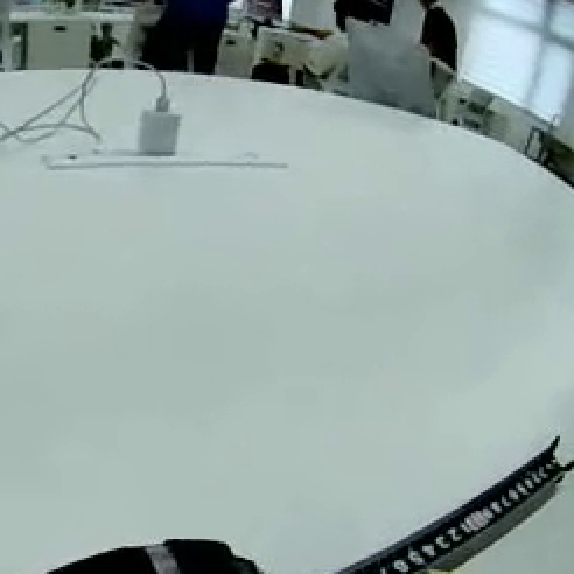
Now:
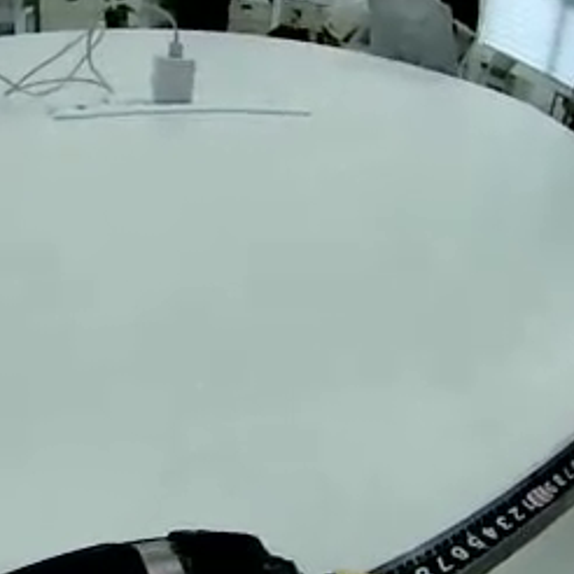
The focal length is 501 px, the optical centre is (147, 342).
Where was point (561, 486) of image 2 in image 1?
[497, 513]
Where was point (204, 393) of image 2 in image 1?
[185, 433]
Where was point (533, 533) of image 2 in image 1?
[469, 553]
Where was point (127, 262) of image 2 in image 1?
[118, 314]
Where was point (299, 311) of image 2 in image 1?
[269, 360]
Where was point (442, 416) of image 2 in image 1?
[393, 453]
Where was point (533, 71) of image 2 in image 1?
[510, 106]
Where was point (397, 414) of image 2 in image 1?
[353, 451]
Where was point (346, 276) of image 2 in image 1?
[312, 327]
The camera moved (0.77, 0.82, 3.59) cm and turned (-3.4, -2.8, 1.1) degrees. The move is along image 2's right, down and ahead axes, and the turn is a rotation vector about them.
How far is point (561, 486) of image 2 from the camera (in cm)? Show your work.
Same point in image 1: (497, 513)
Lens distortion: too large to triangulate
Depth: about 16.7 cm
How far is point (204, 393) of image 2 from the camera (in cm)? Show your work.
Same point in image 1: (185, 433)
Lens distortion: small
Without the rotation = (185, 433) rotated by (3.4, 2.8, -1.1) degrees = (211, 402)
Shift in y = 402 - 393 = 9 px, too small to triangulate
Depth: about 20.9 cm
